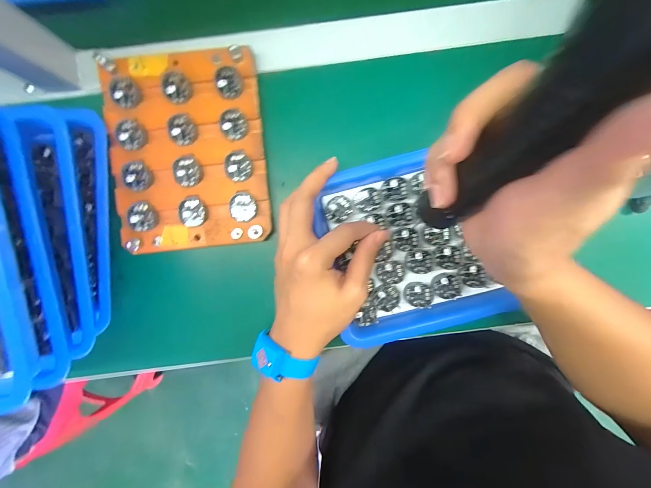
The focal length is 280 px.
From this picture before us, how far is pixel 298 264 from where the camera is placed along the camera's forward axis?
0.747 feet

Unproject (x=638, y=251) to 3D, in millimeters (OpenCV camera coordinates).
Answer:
(359, 9, 325)

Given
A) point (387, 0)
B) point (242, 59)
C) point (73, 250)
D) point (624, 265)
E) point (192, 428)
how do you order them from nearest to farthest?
1. point (73, 250)
2. point (242, 59)
3. point (624, 265)
4. point (387, 0)
5. point (192, 428)

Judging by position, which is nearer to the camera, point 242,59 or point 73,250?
point 73,250

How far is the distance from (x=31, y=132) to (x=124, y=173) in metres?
0.065

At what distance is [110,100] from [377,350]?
434mm

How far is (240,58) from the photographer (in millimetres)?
269

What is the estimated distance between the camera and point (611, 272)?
1.121 ft

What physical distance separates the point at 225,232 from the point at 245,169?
6.5 cm

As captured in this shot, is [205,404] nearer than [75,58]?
No

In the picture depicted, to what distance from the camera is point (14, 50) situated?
0.231 meters

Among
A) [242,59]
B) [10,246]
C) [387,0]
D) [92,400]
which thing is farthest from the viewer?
[92,400]

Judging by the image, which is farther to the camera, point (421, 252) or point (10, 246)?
point (421, 252)

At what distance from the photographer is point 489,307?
0.283 m

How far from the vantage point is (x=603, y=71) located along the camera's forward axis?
0.300 ft

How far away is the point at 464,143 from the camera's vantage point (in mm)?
133

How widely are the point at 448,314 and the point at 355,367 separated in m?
0.172

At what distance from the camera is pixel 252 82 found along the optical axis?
277 mm

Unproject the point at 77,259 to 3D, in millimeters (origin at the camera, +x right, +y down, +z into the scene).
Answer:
(-211, 13, 240)

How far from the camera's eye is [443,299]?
28.9cm

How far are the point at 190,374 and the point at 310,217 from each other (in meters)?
1.529

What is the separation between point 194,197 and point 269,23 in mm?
296

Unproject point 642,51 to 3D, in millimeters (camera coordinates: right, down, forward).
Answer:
(94, -57, 84)
